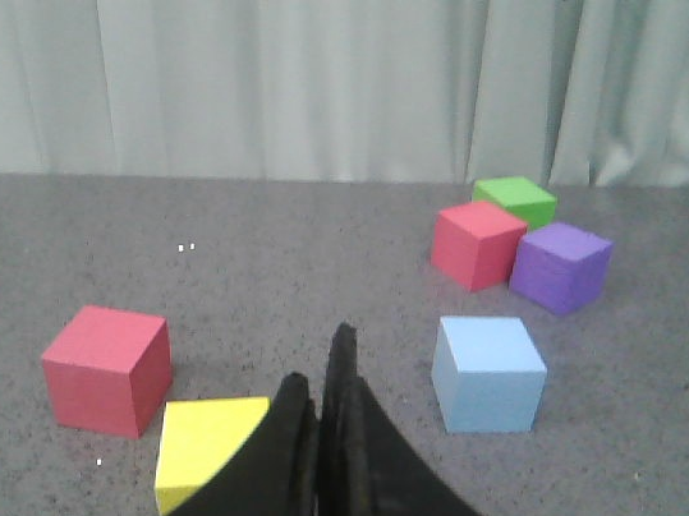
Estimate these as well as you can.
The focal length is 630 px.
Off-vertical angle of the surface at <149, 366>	1 degree
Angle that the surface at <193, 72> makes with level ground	88 degrees
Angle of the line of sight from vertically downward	60 degrees
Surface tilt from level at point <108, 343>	0 degrees
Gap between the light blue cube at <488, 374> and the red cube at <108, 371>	0.191m
